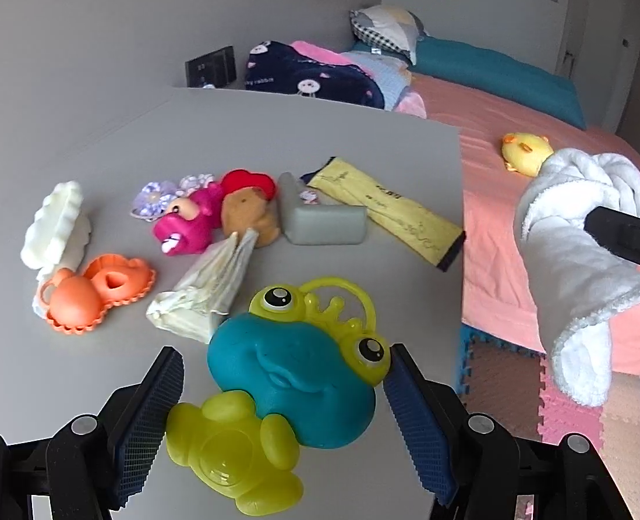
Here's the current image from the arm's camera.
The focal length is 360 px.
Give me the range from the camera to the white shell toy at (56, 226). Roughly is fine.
0.21 meters
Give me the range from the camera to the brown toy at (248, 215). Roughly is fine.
0.24 meters
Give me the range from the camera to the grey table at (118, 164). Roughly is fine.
0.35 meters
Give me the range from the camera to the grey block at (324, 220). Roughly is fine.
0.25 meters
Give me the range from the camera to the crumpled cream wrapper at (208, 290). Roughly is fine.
0.20 meters
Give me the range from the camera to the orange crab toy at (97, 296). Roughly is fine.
0.19 meters
